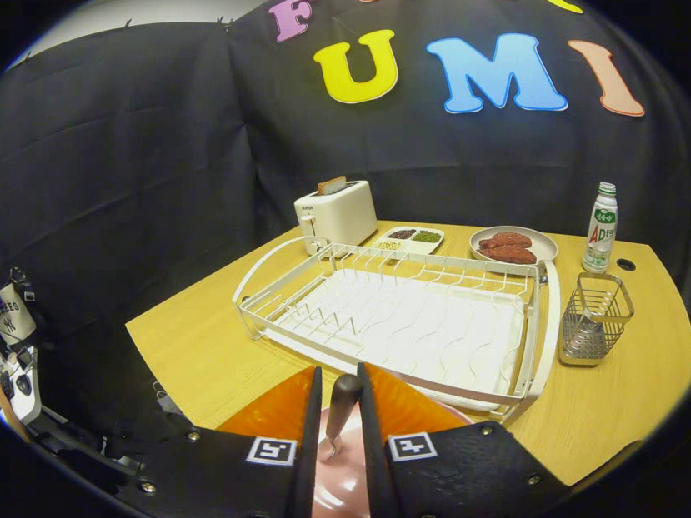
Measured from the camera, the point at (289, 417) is 87 millimetres away.
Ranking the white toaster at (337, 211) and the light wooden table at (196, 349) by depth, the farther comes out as the white toaster.
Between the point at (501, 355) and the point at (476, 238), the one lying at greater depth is the point at (476, 238).
